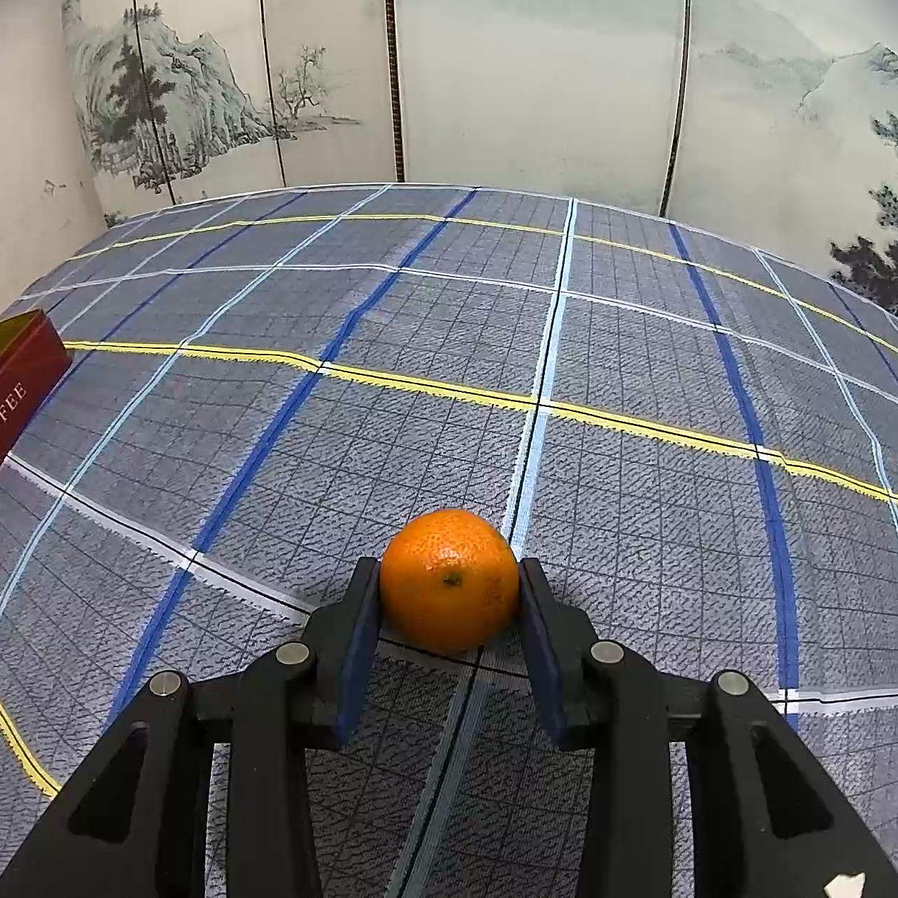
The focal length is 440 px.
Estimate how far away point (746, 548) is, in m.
0.131
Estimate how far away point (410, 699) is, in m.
0.107
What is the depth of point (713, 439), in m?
0.166
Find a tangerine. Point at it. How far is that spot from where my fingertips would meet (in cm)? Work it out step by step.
Where the fingertips would meet: pixel (449, 579), depth ~ 12.9 cm
Tangerine: pixel (447, 573), depth ~ 10.1 cm
Ahead = object depth - fingertip depth = 10.1 - 12.9 = -2.8 cm
Right of the fingertips ~ -0.1 cm
Down from the fingertips ~ -0.9 cm
Distance = sqrt(ahead**2 + right**2 + down**2) = sqrt((-2.8)**2 + (-0.1)**2 + (-0.9)**2) = 2.9 cm
